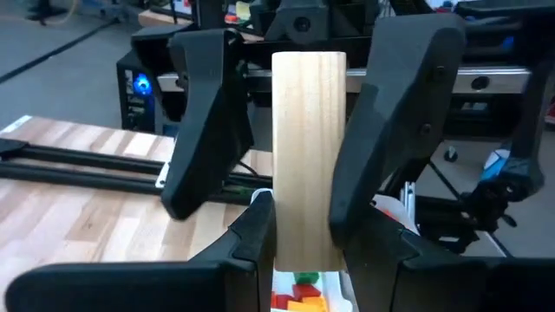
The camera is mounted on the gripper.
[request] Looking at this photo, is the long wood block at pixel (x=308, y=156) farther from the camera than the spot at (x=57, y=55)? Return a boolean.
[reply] False
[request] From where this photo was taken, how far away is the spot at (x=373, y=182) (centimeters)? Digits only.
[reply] 8.6
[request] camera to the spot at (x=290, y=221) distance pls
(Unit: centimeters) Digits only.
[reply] 9.8
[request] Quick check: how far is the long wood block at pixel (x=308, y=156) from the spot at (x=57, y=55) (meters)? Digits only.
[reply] 3.903
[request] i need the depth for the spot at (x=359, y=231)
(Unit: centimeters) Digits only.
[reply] 7.9
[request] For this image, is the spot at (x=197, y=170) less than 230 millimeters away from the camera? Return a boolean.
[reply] True
